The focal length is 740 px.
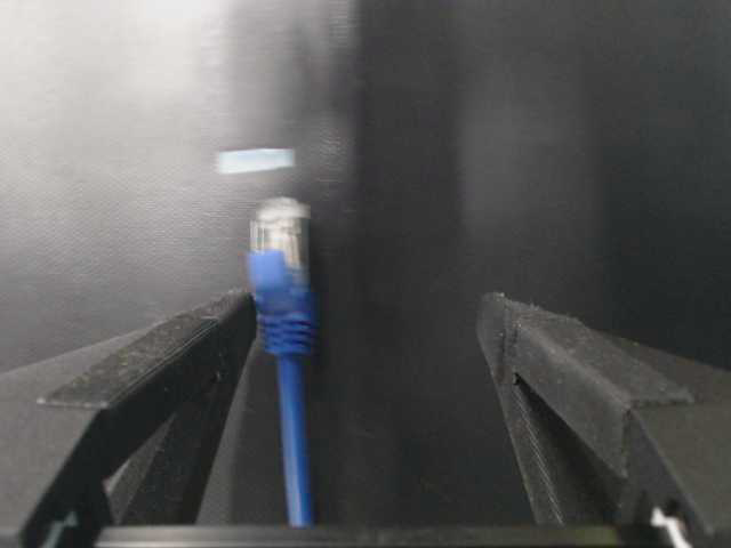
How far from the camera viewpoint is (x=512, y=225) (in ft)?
0.516

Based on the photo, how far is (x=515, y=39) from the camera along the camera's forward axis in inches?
6.54

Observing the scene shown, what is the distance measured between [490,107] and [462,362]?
0.183 ft

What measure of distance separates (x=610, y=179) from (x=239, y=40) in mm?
88

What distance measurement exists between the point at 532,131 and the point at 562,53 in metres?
0.020

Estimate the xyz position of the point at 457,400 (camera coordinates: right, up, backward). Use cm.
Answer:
(2.0, -2.4, -15.3)

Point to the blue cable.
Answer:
(291, 434)

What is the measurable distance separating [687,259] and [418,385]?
62mm

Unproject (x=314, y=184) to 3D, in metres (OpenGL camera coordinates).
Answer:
(-0.010, 0.022, -0.162)

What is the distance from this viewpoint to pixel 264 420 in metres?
0.160

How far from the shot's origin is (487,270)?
0.512 feet

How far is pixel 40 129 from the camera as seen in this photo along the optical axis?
16.8 cm

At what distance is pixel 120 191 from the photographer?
16.5 centimetres

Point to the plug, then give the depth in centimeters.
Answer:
(280, 227), 15.5 centimeters

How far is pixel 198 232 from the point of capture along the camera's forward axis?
16.3cm

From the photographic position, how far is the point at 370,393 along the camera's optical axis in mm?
155
